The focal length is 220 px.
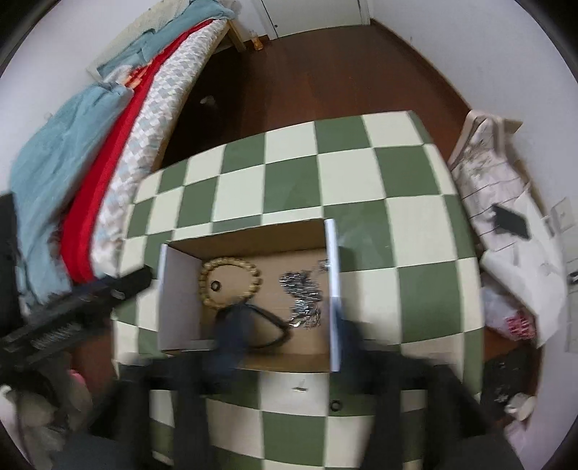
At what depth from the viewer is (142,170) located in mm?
459

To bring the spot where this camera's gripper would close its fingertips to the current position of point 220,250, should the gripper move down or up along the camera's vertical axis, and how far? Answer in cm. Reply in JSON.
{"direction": "up", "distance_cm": 3.1}

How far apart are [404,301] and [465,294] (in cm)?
7.6

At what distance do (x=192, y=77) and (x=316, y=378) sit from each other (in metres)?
1.020

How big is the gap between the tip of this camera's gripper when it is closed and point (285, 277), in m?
0.110

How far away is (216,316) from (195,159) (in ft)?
0.891

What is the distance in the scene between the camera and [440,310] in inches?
7.23

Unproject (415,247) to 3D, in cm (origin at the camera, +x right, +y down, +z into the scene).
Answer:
(13.7, 0.2, 21.1)

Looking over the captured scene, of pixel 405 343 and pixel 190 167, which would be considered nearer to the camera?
pixel 405 343

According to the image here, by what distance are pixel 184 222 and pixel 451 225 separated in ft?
1.184

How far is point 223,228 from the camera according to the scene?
0.287 m

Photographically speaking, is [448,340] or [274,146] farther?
[274,146]

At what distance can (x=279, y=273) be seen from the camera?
0.805 feet

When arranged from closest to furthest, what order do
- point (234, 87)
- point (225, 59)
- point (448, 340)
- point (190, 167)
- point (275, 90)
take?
point (448, 340)
point (190, 167)
point (275, 90)
point (234, 87)
point (225, 59)

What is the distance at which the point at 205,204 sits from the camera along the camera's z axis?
1.019 feet

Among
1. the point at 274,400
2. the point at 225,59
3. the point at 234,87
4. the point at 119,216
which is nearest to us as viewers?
the point at 274,400

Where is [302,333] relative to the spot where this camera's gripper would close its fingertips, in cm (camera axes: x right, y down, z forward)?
(1.4, 5.4, 9.0)

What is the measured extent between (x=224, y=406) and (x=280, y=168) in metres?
0.319

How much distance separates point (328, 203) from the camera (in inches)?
10.01

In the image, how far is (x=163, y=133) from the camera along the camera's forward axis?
522 mm

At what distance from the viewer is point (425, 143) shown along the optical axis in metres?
0.239

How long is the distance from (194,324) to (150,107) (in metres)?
0.692

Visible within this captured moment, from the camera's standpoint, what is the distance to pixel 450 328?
174mm

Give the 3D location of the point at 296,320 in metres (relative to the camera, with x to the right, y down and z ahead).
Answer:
(0.009, 0.079, 0.224)

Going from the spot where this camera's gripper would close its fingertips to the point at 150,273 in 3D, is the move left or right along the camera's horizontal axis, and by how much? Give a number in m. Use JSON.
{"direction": "left", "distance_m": 0.101}

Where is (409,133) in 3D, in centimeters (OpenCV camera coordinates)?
(17.2, -15.8, 25.0)

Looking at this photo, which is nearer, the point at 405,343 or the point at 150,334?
the point at 405,343
